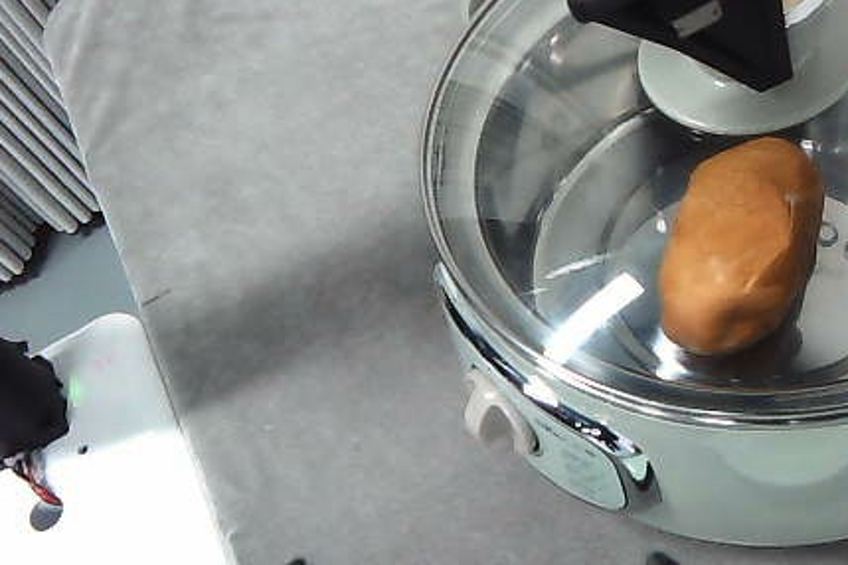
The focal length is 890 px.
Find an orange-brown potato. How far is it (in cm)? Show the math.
Position in the image: (738, 261)
Edge pixels: (675, 225), (810, 270)
Size in the image = sqrt((810 - 675)**2 + (270 - 225)**2) = 142 px
True size ~ 5.4 cm
Distance from the camera = focal length * true size / size in the image = 890 * 5.4 / 142 = 33.8 cm
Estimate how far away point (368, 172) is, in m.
0.531
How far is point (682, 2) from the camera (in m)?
0.251
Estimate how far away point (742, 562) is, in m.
0.378
